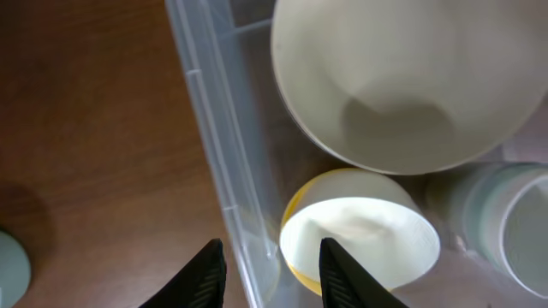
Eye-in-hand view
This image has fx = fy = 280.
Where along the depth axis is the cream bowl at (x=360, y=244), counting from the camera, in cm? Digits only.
25.2

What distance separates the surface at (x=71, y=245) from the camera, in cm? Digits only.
32.2

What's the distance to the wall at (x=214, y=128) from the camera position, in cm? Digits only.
17.5

